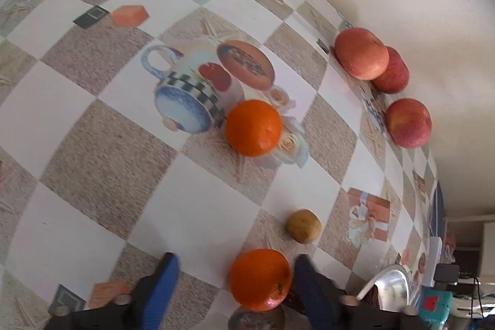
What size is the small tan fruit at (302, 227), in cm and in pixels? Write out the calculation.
Actual span ≈ 2.3 cm
Edge pixels: (292, 238), (315, 215)
Apparent span = √((315 - 292)² + (238 - 215)²) = 33 px
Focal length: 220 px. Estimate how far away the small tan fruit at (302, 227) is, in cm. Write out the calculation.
Depth = focal length · actual span / apparent span = 220 · 2.3 / 33 = 15.3 cm
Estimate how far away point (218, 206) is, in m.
0.14
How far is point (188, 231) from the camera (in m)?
0.13
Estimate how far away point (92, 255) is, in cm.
10.5
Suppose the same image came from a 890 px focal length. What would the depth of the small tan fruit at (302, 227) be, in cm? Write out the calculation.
Depth = focal length · actual span / apparent span = 890 · 2.3 / 33 = 62.0 cm
